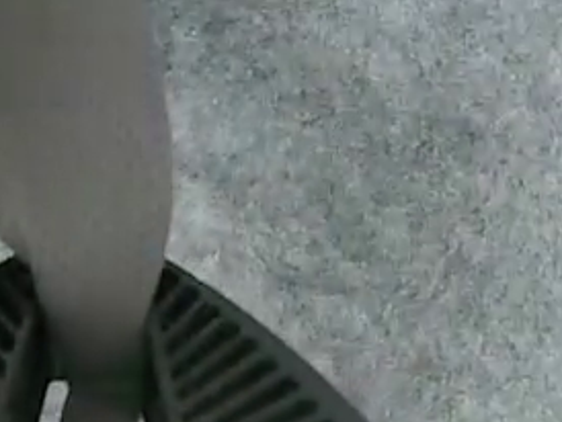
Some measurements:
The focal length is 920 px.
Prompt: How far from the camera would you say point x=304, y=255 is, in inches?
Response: 10.5 in

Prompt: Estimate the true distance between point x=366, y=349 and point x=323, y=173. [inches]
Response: 2.1 in

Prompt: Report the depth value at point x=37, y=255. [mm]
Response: 124 mm

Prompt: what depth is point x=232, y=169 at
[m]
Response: 0.255 m

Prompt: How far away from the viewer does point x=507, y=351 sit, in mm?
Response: 296 mm

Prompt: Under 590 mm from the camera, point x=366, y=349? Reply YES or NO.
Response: YES

